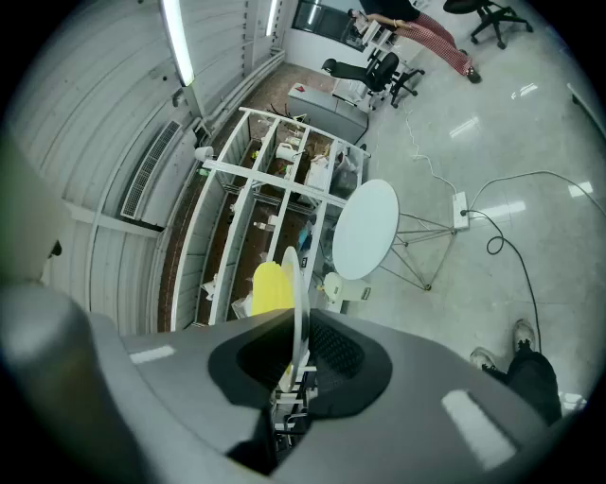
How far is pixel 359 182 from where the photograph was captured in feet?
5.676

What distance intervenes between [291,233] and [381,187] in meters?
1.649

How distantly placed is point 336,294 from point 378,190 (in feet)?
3.057

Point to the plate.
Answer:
(300, 284)

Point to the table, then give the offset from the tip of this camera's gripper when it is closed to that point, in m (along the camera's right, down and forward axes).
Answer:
(364, 230), offset (0.278, -0.098, 0.519)

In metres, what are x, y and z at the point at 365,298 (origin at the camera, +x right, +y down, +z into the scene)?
(0.597, 0.570, 1.279)

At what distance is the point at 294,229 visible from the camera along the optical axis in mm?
2129

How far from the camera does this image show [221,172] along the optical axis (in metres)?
1.524

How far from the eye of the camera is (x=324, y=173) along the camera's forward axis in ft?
5.386

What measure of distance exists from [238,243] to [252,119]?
237.2cm

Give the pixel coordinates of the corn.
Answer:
(269,289)

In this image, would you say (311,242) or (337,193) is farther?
(337,193)

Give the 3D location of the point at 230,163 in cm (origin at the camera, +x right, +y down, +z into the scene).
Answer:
(-100.1, -104.2, 167.4)

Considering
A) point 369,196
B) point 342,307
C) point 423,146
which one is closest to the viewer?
point 369,196

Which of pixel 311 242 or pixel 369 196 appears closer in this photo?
pixel 369 196

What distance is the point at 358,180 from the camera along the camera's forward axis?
1.740m

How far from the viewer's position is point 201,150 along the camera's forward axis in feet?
4.292

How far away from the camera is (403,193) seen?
3.809 feet

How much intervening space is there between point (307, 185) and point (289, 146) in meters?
0.649

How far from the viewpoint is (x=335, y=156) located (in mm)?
1703
